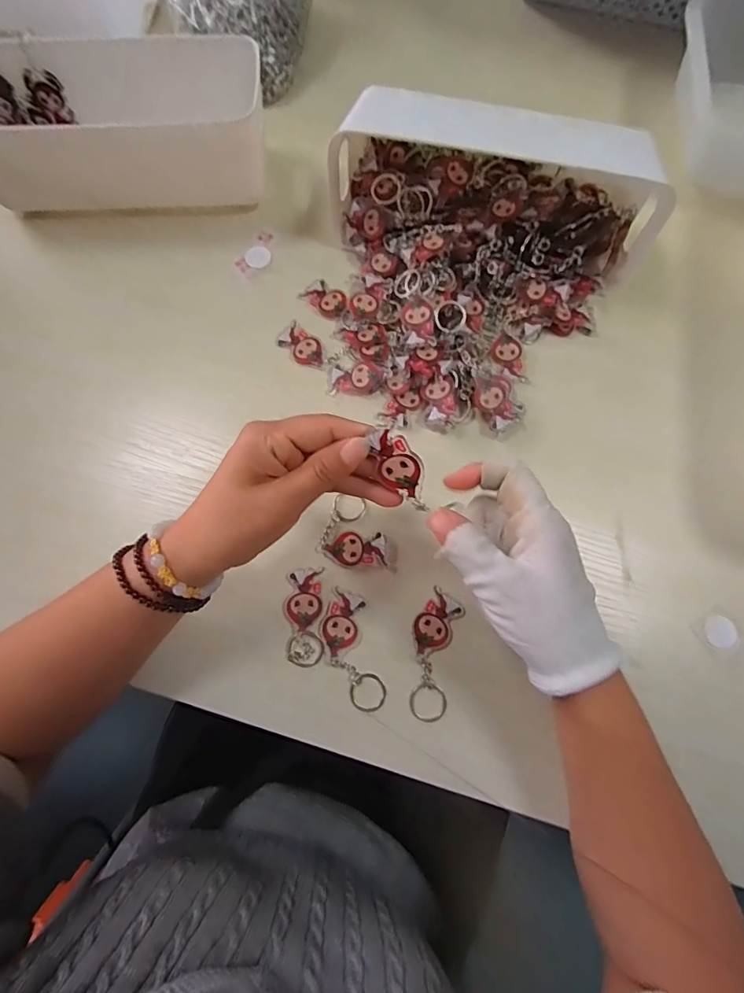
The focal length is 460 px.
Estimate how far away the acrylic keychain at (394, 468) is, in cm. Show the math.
Endpoints: (384, 426), (416, 509)
True span ~ 5.0 cm
Apparent span = sqrt((416 - 384)**2 + (509 - 426)**2) = 89 px
Depth = focal length * true span / apparent span = 460 * 5.0 / 89 = 25.8 cm
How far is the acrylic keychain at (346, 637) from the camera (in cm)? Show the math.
Endpoints: (335, 587), (367, 713)
True span ~ 9.1 cm
Apparent span = sqrt((367 - 335)**2 + (713 - 587)**2) = 130 px
Depth = focal length * true span / apparent span = 460 * 9.1 / 130 = 32.2 cm
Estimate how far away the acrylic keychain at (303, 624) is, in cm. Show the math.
Endpoints: (302, 570), (304, 668)
True span ~ 7.0 cm
Apparent span = sqrt((304 - 302)**2 + (668 - 570)**2) = 98 px
Depth = focal length * true span / apparent span = 460 * 7.0 / 98 = 32.9 cm
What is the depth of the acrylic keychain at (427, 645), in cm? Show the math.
Endpoints: (443, 593), (418, 720)
True span ~ 9.2 cm
Apparent span = sqrt((443 - 418)**2 + (720 - 593)**2) = 129 px
Depth = focal length * true span / apparent span = 460 * 9.2 / 129 = 32.8 cm
